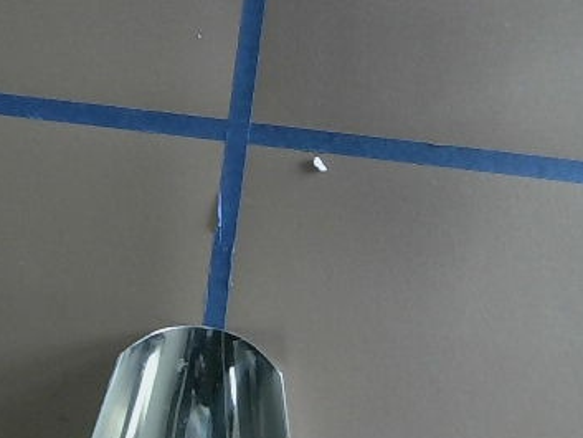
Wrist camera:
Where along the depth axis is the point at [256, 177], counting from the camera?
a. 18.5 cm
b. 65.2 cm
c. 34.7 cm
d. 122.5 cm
c.
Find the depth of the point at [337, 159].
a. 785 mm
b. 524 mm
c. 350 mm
c.
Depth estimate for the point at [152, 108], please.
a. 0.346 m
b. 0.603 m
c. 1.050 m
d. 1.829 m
a.
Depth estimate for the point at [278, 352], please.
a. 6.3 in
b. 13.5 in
b.
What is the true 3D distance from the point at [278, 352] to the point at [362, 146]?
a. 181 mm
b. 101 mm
b.
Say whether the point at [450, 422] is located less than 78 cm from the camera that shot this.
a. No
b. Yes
b.
